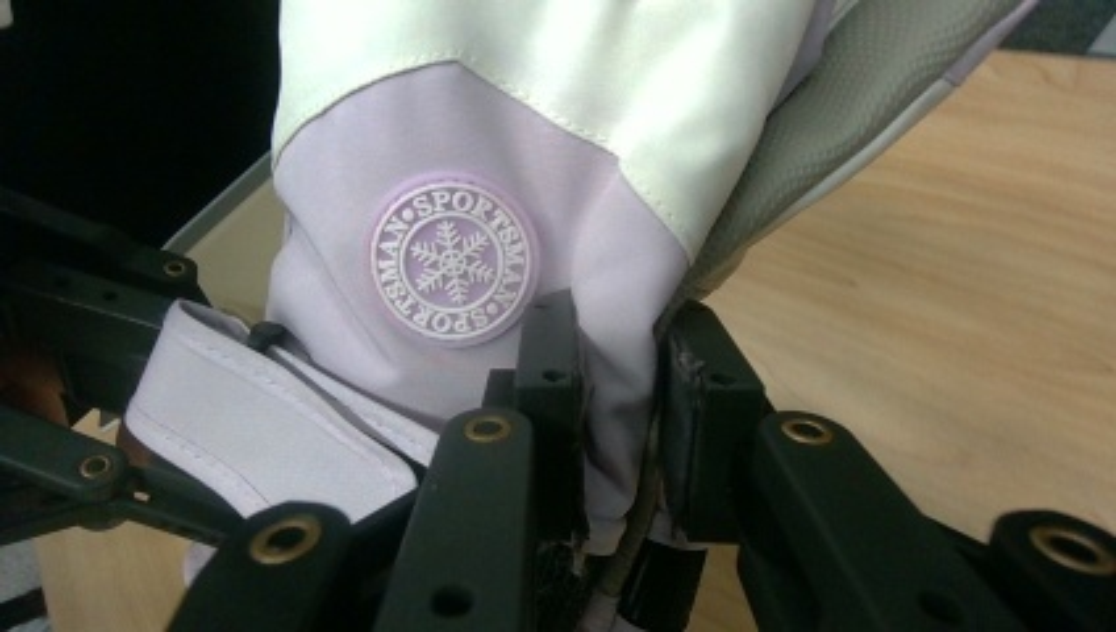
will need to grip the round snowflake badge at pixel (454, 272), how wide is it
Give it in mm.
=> Best guess: 25mm.
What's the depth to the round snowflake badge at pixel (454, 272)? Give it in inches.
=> 3.5in or so.
